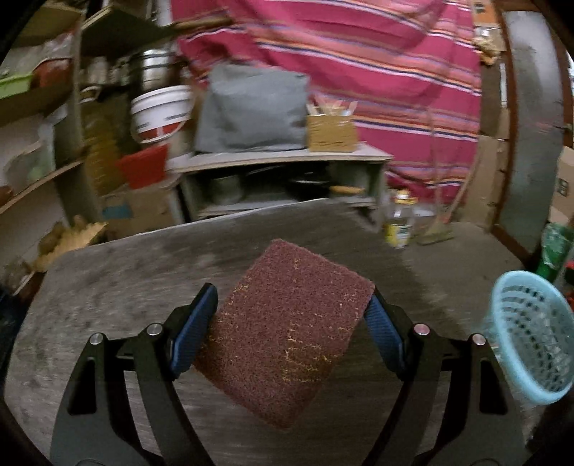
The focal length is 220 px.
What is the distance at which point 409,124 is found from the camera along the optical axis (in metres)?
1.016

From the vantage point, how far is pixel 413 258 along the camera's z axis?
1046mm

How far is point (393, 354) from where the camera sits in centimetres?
6.7

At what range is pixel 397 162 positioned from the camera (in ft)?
3.688

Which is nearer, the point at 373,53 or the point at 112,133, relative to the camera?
the point at 112,133

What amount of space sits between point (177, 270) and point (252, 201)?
2.001ft

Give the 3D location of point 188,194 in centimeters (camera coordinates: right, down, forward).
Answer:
(-36.6, -12.8, 76.0)

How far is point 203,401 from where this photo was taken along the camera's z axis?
14.5 cm

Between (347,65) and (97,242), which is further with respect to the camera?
(347,65)

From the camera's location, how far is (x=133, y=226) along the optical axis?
66.7 cm

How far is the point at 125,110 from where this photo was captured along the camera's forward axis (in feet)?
2.446

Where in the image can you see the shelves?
[43,118]

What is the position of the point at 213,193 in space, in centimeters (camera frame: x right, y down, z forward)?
(-30.4, -14.4, 87.1)

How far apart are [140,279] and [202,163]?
21.08 inches

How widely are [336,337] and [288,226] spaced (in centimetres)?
31.3

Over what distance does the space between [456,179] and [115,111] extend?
6.754 feet

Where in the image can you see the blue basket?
[531,337]

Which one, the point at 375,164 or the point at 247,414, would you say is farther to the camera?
the point at 375,164

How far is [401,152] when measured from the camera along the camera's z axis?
3.591ft
